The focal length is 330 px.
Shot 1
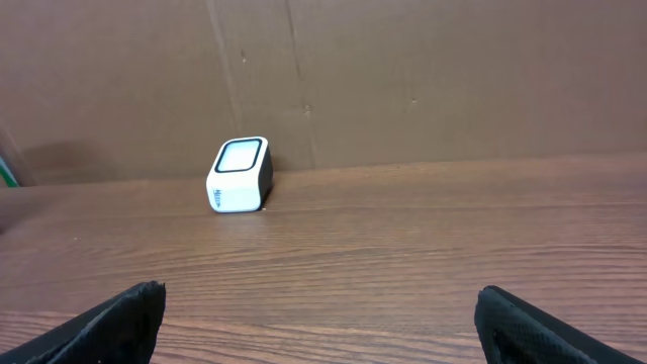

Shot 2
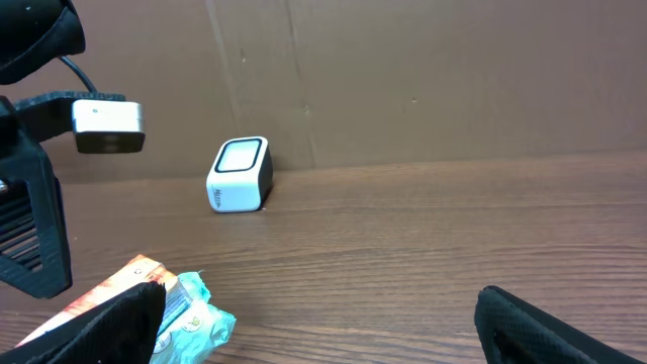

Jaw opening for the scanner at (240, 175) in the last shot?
0.106 meters

